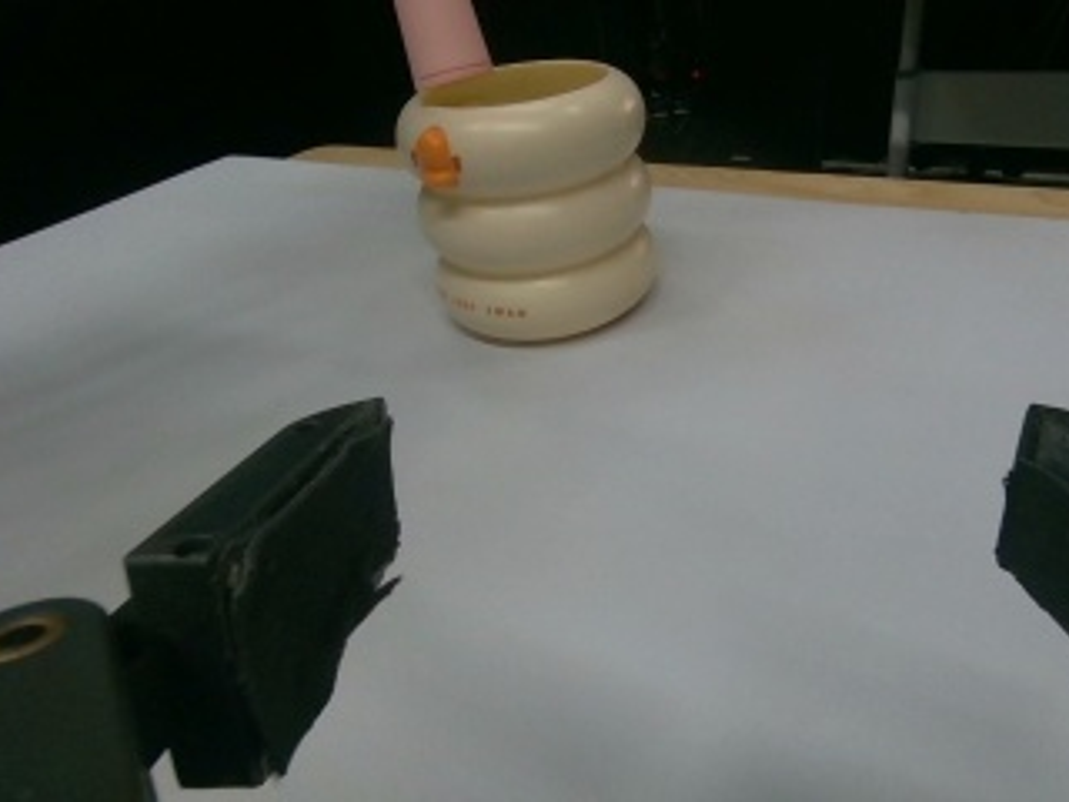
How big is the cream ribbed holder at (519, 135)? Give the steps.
Actual size ≈ 9.4 cm
Edge pixels: (426, 231), (645, 171)
Size in the image = √((645 − 426)² + (231 − 171)²) = 227 px
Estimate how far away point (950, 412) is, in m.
0.25
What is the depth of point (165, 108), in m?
0.79
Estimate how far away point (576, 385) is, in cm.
28.7
